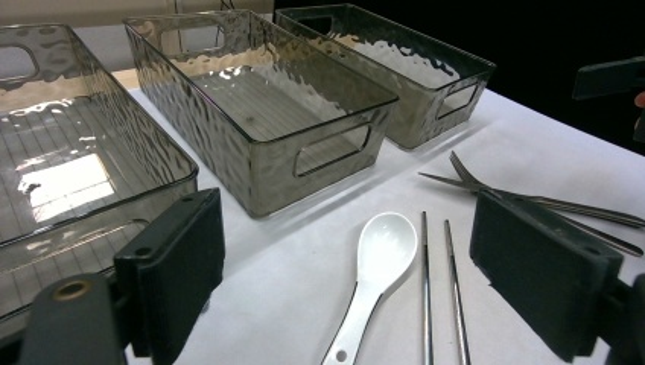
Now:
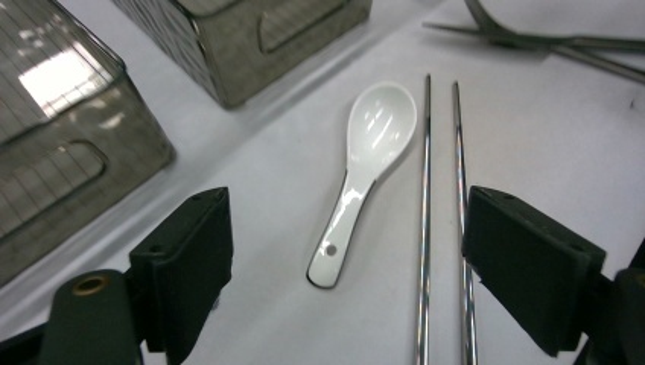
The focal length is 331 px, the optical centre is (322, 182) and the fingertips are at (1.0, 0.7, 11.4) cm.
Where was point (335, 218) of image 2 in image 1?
[345, 325]
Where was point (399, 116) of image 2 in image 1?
[402, 240]
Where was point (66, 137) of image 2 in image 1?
[131, 216]
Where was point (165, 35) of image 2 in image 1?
[215, 153]
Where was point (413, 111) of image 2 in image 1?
[414, 237]
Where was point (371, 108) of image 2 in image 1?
[380, 230]
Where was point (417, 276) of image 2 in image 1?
out of view
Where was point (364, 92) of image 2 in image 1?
[373, 217]
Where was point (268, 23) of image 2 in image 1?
[304, 154]
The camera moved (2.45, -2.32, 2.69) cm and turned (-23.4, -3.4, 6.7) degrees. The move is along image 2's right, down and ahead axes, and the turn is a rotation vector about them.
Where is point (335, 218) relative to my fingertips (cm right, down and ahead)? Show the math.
Same point in image 1: (345, 325)
Lens distortion: small
Corrected for the turn = (345, 325) rotated by (23.4, 3.4, -6.7) degrees = (370, 178)
Disparity in y = 178 − 218 = -40 px
Pixels from centre = 178 − 182 = -4 px
Depth = (focal length × move down − pixels from centre × move ahead) ÷ disparity = (331 × (-2.32) − (-4) × 2.69) ÷ (-40) = (-767.92 − (-10.76)) ÷ (-40) = -757.16 ÷ (-40) = 18.9 cm
Right of the camera = (x − centre x) × depth ÷ focal length = (335 − 322) × 18.9 ÷ 331 = 0.7 cm
Down from the camera = (y − centre y) × depth ÷ focal length = (218 − 182) × 18.9 ÷ 331 = 2.1 cm
From the fingertips = (right, down, depth) − fingertips = (0.7, 2.1, 18.9) − (1.0, 0.7, 11.4) = (-0.3, 1.4, 7.5) cm
Would the fingertips close on that exact spot? no
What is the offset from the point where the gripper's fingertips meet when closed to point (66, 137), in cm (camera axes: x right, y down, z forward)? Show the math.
Same point in image 1: (131, 216)
Lens distortion: small
Corrected for the turn = (131, 216) rotated by (23.4, 3.4, -6.7) degrees = (149, 100)
Disparity in x = 149 − 66 = 83 px
Pixels from centre = 149 − 322 = -173 px
Depth = (focal length × move right − pixels from centre × move ahead) ÷ disparity = (331 × 2.45 − (-173) × 2.69) ÷ 83 = (810.95 − (-465.37)) ÷ 83 = 1276.32 ÷ 83 = 15.4 cm
Right of the camera ≈ -12.1 cm
Down from the camera ≈ -2.1 cm
From the fingertips = (right, down, depth) − fingertips = (-12.1, -2.1, 15.4) − (1.0, 0.7, 11.4) = (-13.1, -2.8, 4.0) cm
Would the fingertips close on that exact spot? no
